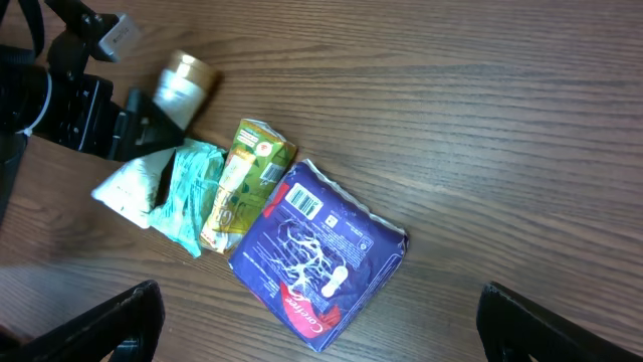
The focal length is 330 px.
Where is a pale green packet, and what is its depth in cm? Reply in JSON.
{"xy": [177, 217], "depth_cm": 35.6}
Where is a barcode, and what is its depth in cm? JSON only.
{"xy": [299, 197], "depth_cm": 29.2}
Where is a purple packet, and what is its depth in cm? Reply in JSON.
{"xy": [315, 259], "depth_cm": 28.0}
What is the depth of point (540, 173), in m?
0.283
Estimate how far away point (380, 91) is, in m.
0.332
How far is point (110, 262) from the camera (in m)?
0.432
